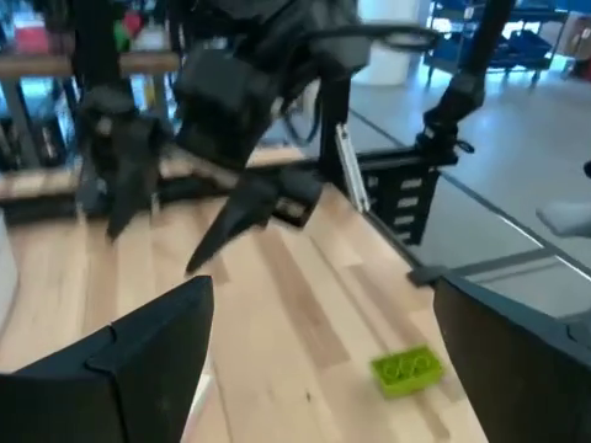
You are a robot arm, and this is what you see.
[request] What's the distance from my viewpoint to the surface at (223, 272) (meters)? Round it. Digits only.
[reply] 0.5
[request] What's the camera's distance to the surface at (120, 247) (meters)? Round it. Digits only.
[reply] 0.5
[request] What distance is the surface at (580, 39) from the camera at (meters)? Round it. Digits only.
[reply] 4.5
